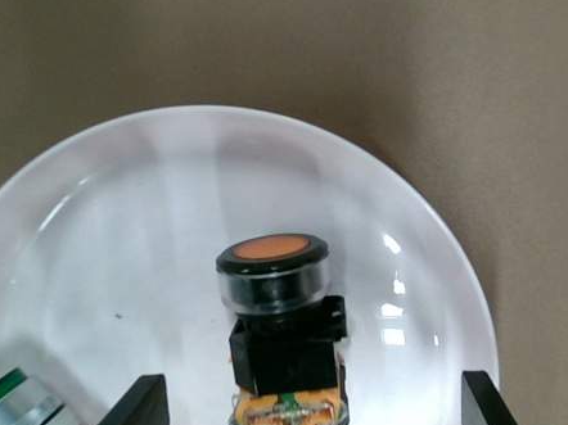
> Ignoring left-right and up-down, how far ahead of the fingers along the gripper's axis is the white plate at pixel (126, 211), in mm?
10 millimeters.
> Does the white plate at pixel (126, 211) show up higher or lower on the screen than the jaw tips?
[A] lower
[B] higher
[B] higher
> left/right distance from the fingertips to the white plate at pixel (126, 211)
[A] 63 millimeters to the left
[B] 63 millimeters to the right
[A] 63 millimeters to the left
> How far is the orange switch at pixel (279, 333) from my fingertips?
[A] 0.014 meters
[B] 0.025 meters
[B] 0.025 meters
